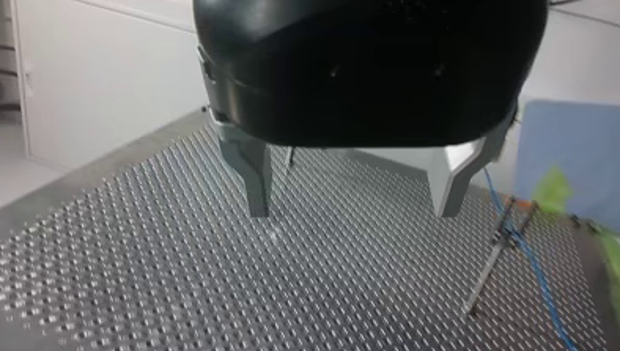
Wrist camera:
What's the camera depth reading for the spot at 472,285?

Approx. 64.9cm

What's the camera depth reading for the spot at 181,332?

Approx. 48.3cm

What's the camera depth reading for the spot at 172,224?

Approx. 64.2cm

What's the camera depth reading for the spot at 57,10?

Approx. 161.5cm

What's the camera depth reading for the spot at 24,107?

Approx. 183.2cm

